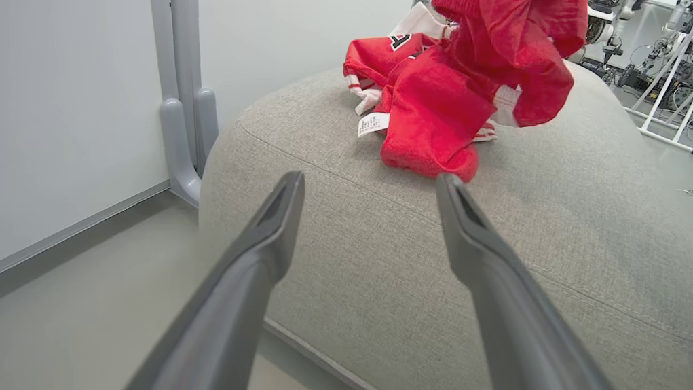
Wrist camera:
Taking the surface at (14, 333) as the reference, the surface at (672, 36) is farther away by 1523 mm.
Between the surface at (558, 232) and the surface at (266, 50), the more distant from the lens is the surface at (266, 50).
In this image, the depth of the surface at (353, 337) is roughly 342 mm.
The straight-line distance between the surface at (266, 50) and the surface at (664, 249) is 716 mm.
